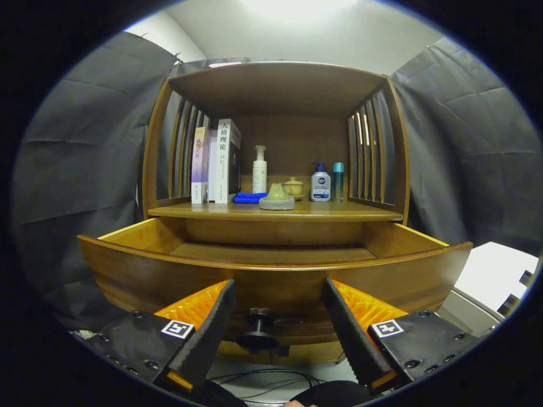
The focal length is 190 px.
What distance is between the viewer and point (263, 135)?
2.098 feet

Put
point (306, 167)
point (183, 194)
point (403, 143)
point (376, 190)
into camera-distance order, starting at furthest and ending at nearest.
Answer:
point (306, 167)
point (183, 194)
point (376, 190)
point (403, 143)

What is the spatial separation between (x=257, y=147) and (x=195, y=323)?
547 millimetres

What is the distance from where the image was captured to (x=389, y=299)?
133 mm

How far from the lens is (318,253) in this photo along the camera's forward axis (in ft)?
1.37

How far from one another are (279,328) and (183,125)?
1.881 feet

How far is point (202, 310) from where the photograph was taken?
0.09 metres

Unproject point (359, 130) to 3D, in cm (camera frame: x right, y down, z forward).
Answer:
(28.2, -27.9, 51.3)

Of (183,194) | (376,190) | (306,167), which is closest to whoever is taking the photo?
(376,190)

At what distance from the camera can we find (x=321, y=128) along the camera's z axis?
61.8 cm

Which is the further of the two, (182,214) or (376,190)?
(376,190)

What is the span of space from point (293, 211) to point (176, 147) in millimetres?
362

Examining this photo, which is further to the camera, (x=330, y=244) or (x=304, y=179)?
(x=304, y=179)

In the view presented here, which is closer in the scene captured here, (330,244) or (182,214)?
(182,214)

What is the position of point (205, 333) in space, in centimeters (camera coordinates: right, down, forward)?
(-3.5, 7.4, 6.6)

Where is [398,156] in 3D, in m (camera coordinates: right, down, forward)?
(0.267, -0.120, 0.316)

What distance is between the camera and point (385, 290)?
0.434ft

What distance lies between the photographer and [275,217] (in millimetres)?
324

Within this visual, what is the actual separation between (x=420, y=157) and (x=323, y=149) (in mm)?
718

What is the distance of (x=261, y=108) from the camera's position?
568mm

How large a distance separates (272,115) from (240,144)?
0.18 metres

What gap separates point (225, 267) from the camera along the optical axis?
5.36 inches
